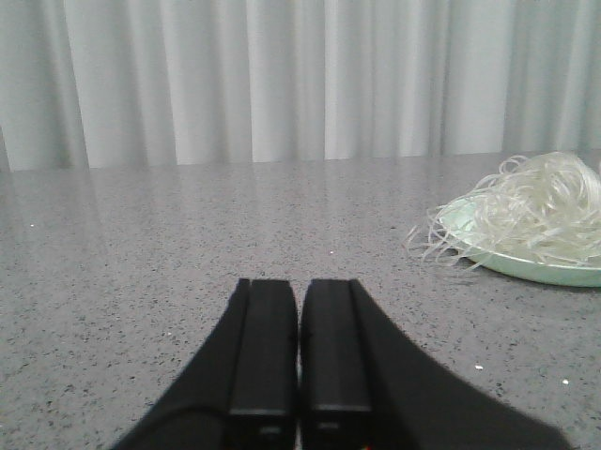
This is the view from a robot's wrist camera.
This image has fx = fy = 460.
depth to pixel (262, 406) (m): 0.072
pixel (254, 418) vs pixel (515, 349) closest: pixel (254, 418)
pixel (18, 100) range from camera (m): 0.767
